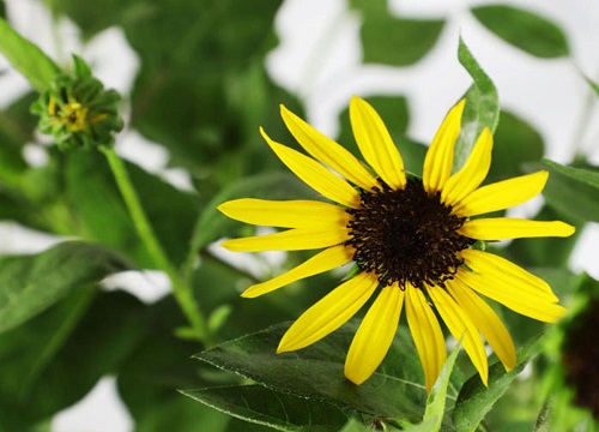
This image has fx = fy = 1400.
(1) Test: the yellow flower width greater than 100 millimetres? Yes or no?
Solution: no
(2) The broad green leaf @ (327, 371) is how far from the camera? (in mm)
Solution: 219
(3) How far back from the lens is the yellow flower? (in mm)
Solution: 235
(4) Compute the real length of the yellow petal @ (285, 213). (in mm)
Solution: 20
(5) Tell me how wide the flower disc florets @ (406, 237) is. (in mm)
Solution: 17
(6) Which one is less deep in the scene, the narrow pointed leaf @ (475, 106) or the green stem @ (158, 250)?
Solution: narrow pointed leaf
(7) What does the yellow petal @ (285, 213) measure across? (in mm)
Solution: 4
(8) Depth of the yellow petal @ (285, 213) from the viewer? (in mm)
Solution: 218
